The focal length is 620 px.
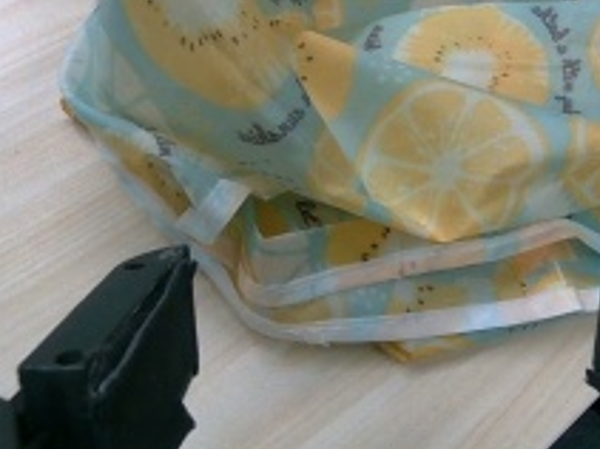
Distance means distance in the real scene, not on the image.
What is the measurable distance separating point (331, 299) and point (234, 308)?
0.031 metres

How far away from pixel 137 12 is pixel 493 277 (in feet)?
0.382

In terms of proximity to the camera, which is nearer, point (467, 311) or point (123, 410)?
point (123, 410)

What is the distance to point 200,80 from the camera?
14.3cm

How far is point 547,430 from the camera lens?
0.170 m

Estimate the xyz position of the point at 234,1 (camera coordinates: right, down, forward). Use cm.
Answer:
(-1.4, -4.9, 13.7)

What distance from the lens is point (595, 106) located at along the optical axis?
0.589ft

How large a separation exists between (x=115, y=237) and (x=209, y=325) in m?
0.044

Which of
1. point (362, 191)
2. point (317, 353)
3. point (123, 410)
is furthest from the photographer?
point (317, 353)

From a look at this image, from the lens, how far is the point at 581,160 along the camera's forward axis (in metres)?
0.155

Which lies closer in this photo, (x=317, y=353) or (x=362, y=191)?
(x=362, y=191)

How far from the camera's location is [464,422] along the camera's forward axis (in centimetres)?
17.2

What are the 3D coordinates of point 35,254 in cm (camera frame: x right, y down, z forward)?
(-8.3, 1.0, 20.2)

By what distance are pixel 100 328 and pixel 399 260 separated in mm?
107

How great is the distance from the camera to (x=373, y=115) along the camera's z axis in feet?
0.546

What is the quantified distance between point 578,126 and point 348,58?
0.211 feet

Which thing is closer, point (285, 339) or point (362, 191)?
point (362, 191)

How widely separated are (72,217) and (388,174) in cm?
10.8

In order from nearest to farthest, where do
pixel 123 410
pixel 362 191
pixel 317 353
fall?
pixel 123 410, pixel 362 191, pixel 317 353

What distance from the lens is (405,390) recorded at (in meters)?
0.177

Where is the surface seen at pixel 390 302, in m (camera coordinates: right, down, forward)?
(0.026, 0.022, 0.175)

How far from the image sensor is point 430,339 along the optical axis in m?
0.178

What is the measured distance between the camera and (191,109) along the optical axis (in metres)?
0.150
